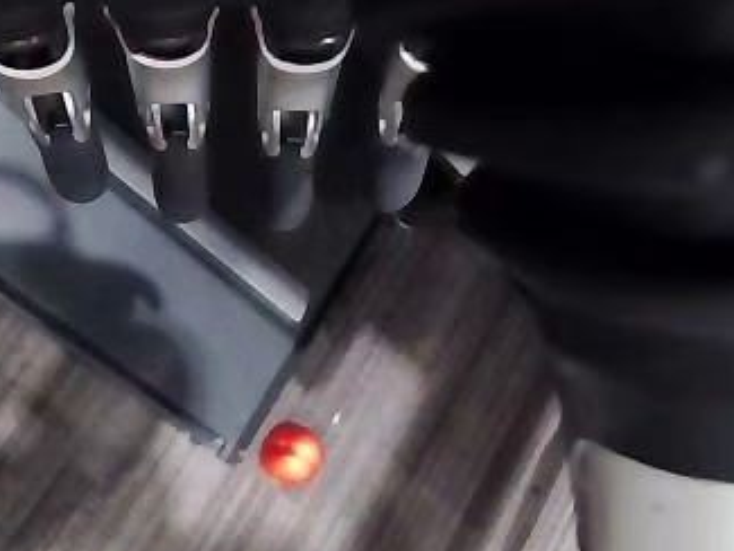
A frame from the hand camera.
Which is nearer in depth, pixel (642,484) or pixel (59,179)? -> Pretty sure it's pixel (642,484).
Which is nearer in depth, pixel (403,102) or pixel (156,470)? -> Pretty sure it's pixel (403,102).
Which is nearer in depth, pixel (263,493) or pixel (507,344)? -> Pretty sure it's pixel (263,493).
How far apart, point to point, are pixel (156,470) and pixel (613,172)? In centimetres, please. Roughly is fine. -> 62 centimetres
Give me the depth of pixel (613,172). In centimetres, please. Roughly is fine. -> Close to 6 centimetres.
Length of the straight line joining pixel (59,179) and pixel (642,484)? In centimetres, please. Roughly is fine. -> Somewhere around 13 centimetres.
